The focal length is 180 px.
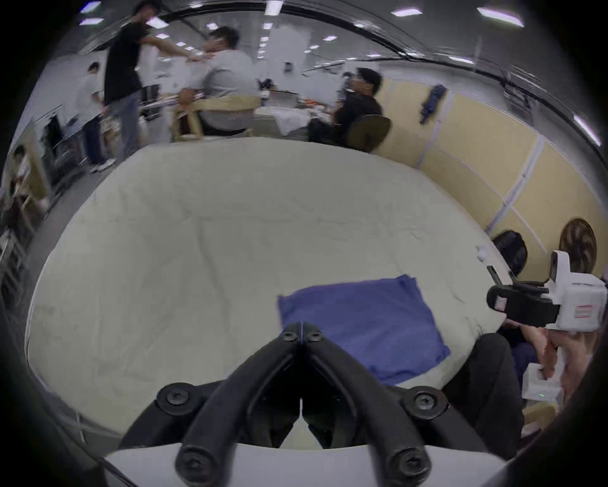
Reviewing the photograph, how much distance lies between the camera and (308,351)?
0.237ft

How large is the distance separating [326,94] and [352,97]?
5.828m

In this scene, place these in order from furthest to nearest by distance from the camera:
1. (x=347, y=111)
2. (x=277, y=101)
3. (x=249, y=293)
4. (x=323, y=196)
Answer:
(x=277, y=101)
(x=347, y=111)
(x=323, y=196)
(x=249, y=293)

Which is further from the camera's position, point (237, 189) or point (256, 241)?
point (237, 189)

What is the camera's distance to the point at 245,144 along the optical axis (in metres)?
0.746

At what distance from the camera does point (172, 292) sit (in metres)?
0.246

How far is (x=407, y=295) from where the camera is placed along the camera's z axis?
303 mm

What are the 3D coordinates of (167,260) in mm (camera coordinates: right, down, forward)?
(-263, 31, 282)

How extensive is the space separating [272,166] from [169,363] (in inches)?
24.99

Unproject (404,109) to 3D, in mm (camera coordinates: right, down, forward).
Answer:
(1216, -1629, 1555)

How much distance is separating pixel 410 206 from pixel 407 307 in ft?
1.667

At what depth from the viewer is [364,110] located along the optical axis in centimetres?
109.9

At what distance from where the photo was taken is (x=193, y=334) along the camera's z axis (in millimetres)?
215

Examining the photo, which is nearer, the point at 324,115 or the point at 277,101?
the point at 324,115

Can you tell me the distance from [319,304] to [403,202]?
1.945 ft

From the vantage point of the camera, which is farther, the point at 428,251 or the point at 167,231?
the point at 428,251

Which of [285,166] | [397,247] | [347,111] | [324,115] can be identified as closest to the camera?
[397,247]

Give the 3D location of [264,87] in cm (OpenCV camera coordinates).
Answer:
(-114.3, -455.4, 383.9)

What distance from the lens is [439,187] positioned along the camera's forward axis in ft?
3.415

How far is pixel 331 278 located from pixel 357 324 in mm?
114

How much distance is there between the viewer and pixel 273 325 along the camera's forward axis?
256mm

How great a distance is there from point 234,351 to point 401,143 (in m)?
2.391

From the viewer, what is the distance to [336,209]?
497mm
